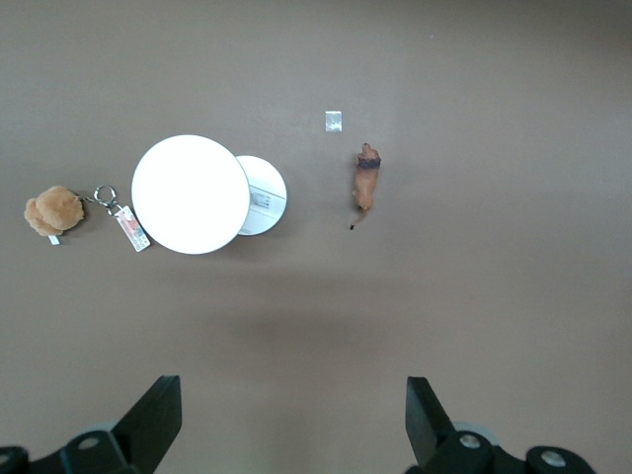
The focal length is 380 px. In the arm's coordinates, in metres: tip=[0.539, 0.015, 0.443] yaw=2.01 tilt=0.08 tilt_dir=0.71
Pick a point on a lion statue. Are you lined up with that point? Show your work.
Lion statue: at (365, 184)
Spot straight below the gripper: (306, 233)
Error right in the picture ≈ 0.087 m
Error up in the picture ≈ 0.077 m
Picture right, in the arm's axes = (cos(yaw), sin(yaw)) = (cos(2.01), sin(2.01)) = (-0.425, 0.905)
Picture up, in the arm's axes = (-sin(yaw), cos(yaw)) = (-0.905, -0.425)
Move = error right · picture right + error up · picture up = 0.087 · (-0.425, 0.905) + 0.077 · (-0.905, -0.425) = (-0.107, 0.046) m
Goal = tip + move = (0.539, 0.015) + (-0.107, 0.046) = (0.432, 0.061) m
Length of the move = √((-0.107)² + 0.046²) = 0.116 m
Lined up (within 0.02 m)? 0.116 ≥ 0.02, so no
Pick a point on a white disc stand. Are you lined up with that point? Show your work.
White disc stand: at (203, 195)
Spot straight below the gripper: (306, 233)
Error right in the picture ≈ -0.097 m
Error up in the picture ≈ 0.073 m
Picture right, in the arm's axes = (cos(yaw), sin(yaw)) = (cos(2.01), sin(2.01)) = (-0.425, 0.905)
Picture up, in the arm's axes = (-sin(yaw), cos(yaw)) = (-0.905, -0.425)
Move = error right · picture right + error up · picture up = -0.097 · (-0.425, 0.905) + 0.073 · (-0.905, -0.425) = (-0.025, -0.119) m
Goal = tip + move = (0.539, 0.015) + (-0.025, -0.119) = (0.514, -0.104) m
Length of the move = √((-0.025)² + (-0.119)²) = 0.122 m
Lined up (within 0.02 m)? 0.122 ≥ 0.02, so no
